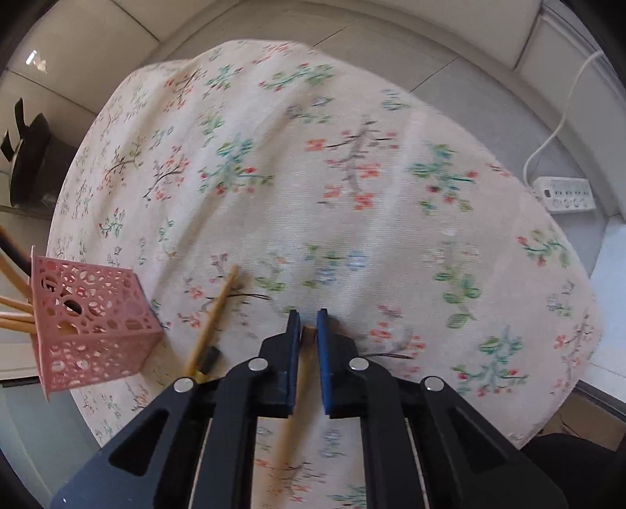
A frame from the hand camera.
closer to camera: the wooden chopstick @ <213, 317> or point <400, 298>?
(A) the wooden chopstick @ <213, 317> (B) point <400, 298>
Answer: (B)
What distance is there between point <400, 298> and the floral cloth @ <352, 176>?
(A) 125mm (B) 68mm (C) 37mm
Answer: (B)
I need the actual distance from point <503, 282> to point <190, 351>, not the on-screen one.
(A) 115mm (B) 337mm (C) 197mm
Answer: (C)
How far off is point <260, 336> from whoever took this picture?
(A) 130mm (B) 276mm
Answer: (A)
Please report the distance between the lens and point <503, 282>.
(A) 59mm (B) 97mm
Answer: (B)
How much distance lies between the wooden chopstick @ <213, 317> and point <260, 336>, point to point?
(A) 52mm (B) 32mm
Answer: (B)
